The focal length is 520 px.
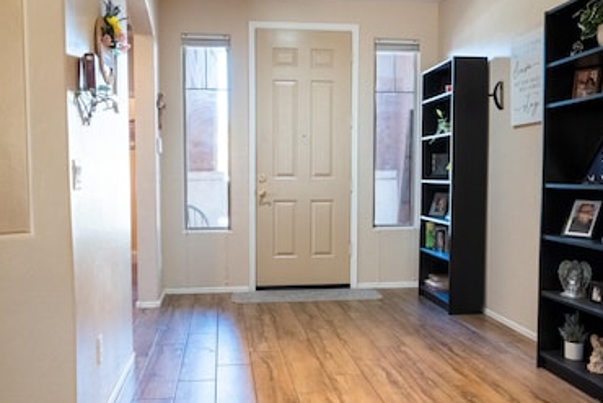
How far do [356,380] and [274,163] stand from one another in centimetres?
248

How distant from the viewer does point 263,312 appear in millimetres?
4078

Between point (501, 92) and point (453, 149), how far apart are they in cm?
52

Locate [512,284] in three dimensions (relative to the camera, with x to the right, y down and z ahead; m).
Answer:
(1.47, 0.58, 3.61)

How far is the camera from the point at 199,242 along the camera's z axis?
4706 mm

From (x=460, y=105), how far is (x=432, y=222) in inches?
43.3

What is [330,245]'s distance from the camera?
16.0 feet

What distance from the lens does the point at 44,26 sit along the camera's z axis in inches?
68.9

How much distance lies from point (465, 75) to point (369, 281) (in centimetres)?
204

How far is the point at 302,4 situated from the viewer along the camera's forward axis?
4.72m

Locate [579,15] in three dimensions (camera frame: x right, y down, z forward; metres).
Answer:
(1.44, -0.96, 2.69)

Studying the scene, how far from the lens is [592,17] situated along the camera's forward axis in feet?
8.25

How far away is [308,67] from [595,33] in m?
2.63

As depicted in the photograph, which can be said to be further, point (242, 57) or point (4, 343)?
point (242, 57)

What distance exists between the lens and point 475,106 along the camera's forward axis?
3.90m

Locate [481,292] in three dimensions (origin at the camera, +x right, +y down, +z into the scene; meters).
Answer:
(1.39, 0.70, 4.00)

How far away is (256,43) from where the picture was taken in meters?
4.68

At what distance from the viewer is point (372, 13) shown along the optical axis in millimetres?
4795

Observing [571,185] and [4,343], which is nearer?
[4,343]

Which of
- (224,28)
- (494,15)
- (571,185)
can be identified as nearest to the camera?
(571,185)

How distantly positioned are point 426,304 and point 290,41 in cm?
258

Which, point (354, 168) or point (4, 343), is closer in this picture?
point (4, 343)

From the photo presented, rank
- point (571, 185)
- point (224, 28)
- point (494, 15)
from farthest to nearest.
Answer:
point (224, 28) → point (494, 15) → point (571, 185)
